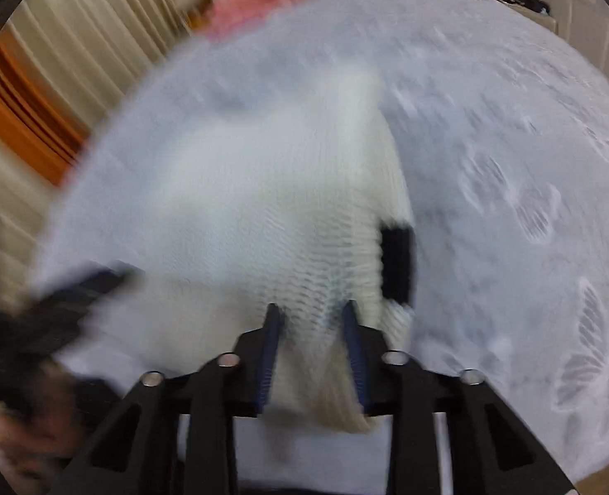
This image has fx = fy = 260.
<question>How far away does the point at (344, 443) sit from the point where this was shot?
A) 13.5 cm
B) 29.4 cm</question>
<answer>A</answer>
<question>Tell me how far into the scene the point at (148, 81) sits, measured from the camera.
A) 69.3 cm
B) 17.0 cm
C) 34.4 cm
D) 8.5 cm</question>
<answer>A</answer>
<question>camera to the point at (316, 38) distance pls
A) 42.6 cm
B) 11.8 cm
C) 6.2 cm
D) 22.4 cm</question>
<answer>A</answer>
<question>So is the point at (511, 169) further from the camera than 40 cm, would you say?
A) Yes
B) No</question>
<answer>B</answer>
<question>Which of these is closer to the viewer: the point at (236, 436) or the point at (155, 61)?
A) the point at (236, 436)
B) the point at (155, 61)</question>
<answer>A</answer>
